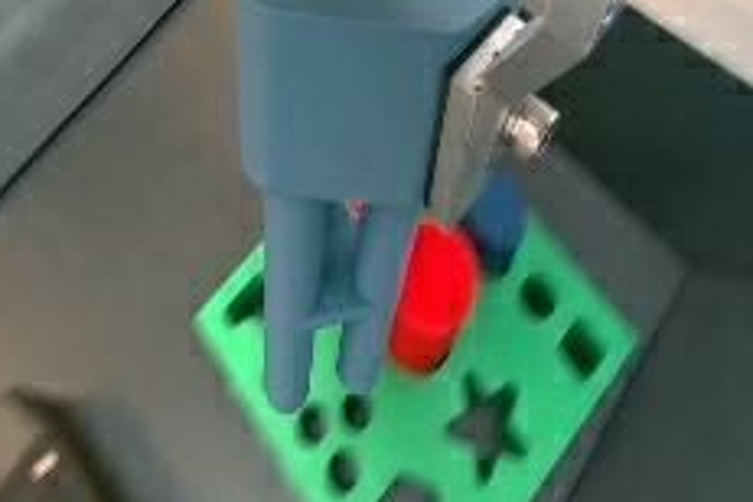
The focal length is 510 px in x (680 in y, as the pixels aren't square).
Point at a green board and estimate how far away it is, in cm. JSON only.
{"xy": [542, 343], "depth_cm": 36.4}
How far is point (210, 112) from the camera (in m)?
0.494
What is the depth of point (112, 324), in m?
0.439
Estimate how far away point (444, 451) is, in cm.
34.7
